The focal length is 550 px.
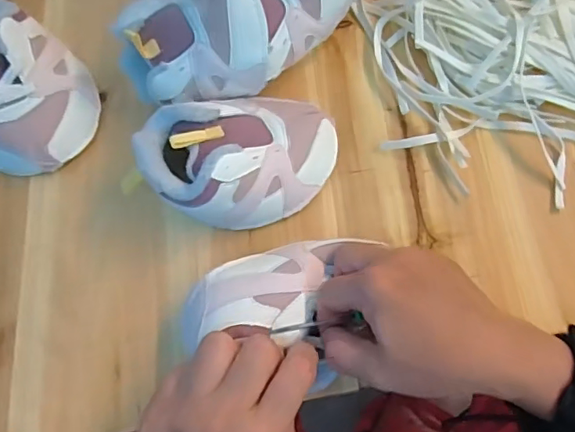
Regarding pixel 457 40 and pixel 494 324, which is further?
pixel 457 40

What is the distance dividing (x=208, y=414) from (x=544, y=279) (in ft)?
0.74

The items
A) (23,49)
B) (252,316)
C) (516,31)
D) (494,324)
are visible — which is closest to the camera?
(494,324)

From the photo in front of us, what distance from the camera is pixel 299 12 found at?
385 millimetres

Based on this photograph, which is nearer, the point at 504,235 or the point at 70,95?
the point at 504,235

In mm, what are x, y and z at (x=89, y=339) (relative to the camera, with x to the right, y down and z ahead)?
(-124, 80, 395)

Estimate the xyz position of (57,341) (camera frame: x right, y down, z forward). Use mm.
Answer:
(-145, 81, 399)

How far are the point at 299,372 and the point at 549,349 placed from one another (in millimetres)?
135

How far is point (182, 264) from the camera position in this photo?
0.40 metres

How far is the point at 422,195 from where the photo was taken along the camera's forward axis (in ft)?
1.27

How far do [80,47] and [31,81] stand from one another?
0.225 feet

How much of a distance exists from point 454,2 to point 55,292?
0.36 metres

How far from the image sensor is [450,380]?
27.2 cm

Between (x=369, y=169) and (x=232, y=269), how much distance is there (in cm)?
12.6

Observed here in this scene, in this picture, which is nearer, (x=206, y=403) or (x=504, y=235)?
(x=206, y=403)

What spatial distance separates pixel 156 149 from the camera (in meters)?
0.37

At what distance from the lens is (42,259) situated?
1.383 feet

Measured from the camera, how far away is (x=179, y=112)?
1.248 feet

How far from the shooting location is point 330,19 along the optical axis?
0.41 meters

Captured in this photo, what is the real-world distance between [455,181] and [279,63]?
5.99 inches

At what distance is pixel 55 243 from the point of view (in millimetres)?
424

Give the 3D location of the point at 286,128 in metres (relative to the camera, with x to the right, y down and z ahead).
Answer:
(0.002, -0.062, 0.391)

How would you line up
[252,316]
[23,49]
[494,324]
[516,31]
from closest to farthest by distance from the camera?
1. [494,324]
2. [252,316]
3. [516,31]
4. [23,49]
